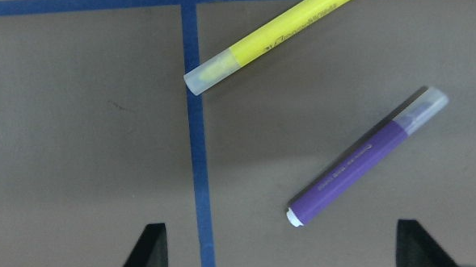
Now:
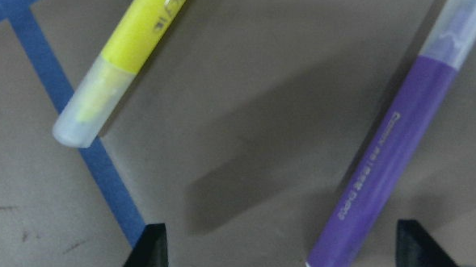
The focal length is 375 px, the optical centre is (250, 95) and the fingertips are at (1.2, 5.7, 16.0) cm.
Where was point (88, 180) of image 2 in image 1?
[184, 114]
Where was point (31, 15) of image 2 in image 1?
[194, 9]
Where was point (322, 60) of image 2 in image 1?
[341, 101]
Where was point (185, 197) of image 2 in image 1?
[235, 146]
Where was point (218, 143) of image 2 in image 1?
[266, 123]
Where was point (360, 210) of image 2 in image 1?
[331, 188]
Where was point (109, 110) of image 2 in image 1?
[219, 79]
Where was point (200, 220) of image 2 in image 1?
[237, 161]
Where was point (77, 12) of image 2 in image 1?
[221, 19]
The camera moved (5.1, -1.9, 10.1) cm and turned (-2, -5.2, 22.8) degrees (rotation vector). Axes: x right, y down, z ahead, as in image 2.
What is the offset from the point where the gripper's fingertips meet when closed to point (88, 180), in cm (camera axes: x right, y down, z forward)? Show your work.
Match in image 1: (184, 114)
Lens distortion: small
Without the rotation = (184, 114) rotated by (2, 5.2, -22.8) degrees = (228, 118)
Parallax in x = 228 - 88 = 140 px
Pixels from centre = 228 - 250 = -22 px
Depth = (focal length · move right - pixels from centre · move ahead) / parallax = (375 · 5.1 - (-22) · 10.1) / 140 = (1912.5 - (-222.2)) / 140 = 2134.7 / 140 = 15.2 cm
Right of the camera = (x - centre x) · depth / focal length = (88 - 250) · 15.2 / 375 = -6.6 cm
Down from the camera = (y - centre y) · depth / focal length = (180 - 95) · 15.2 / 375 = 3.4 cm
Offset = (right, down, depth) - fingertips = (-6.6, 3.4, 15.2) - (1.2, 5.7, 16.0) = (-7.8, -2.3, -0.8) cm
Between the fingers? no
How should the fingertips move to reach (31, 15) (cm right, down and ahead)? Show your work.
Match in image 1: (194, 9)
Lens distortion: small
Without the rotation = (194, 9) rotated by (2, 5.2, -22.8) degrees = (196, 18)
Parallax in x = 196 - 31 = 165 px
Pixels from centre = 196 - 250 = -54 px
Depth = (focal length · move right - pixels from centre · move ahead) / parallax = (375 · 5.1 - (-54) · 10.1) / 165 = (1912.5 - (-545.4)) / 165 = 2457.9 / 165 = 14.9 cm
Right of the camera = (x - centre x) · depth / focal length = (31 - 250) · 14.9 / 375 = -8.7 cm
Down from the camera = (y - centre y) · depth / focal length = (15 - 95) · 14.9 / 375 = -3.2 cm
Offset = (right, down, depth) - fingertips = (-8.7, -3.2, 14.9) - (1.2, 5.7, 16.0) = (-9.9, -8.9, -1.1) cm
Between the fingers? no
